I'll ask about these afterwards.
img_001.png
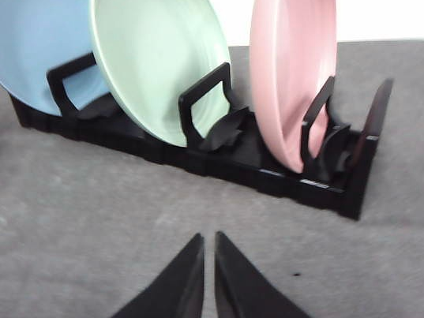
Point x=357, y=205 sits 11.2 inches from the camera.
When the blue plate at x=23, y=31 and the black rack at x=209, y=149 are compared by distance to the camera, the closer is the black rack.
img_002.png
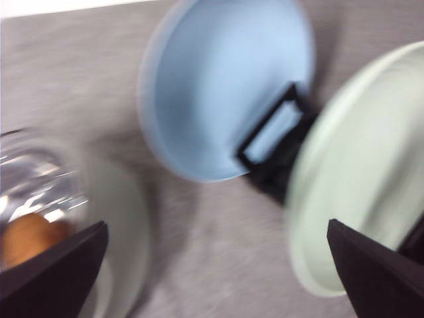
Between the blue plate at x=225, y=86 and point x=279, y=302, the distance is 9.1 inches.
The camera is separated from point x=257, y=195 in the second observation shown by 14.3 inches.
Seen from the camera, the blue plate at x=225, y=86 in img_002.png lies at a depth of 12.4 inches.
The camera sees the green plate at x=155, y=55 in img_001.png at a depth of 14.4 inches.
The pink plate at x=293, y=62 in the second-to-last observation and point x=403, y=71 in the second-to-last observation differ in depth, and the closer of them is the pink plate at x=293, y=62 in the second-to-last observation.
